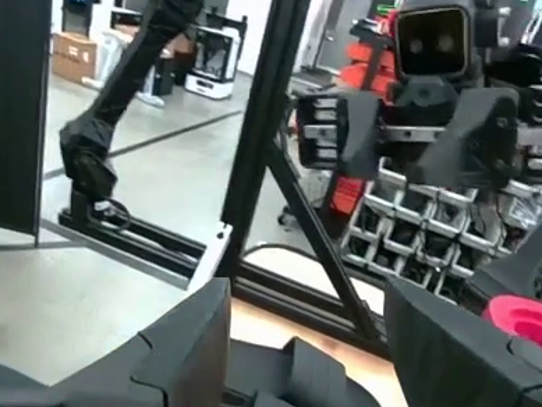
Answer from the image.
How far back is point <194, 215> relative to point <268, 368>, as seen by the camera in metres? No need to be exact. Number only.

2.15

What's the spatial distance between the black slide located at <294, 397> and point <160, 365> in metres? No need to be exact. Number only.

0.41

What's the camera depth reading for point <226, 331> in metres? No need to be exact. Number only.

0.10

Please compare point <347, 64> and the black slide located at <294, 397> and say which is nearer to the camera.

black slide located at <294, 397>

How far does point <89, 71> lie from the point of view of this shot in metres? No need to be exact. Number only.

4.50

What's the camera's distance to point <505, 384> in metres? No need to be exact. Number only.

0.06

